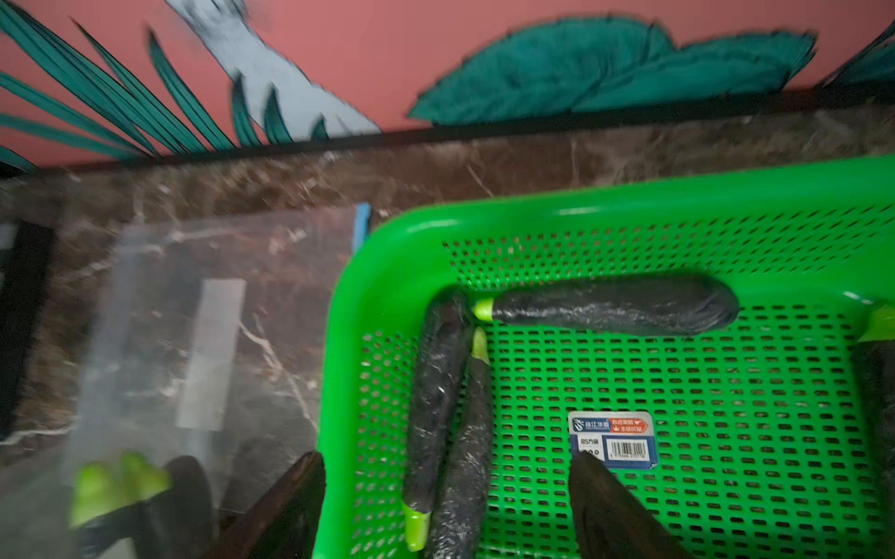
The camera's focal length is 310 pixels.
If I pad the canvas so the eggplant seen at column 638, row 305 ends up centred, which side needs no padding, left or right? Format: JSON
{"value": "left"}
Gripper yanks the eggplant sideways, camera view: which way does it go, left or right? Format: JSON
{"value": "left"}
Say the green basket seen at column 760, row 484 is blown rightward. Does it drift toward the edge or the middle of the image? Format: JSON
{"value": "the edge"}
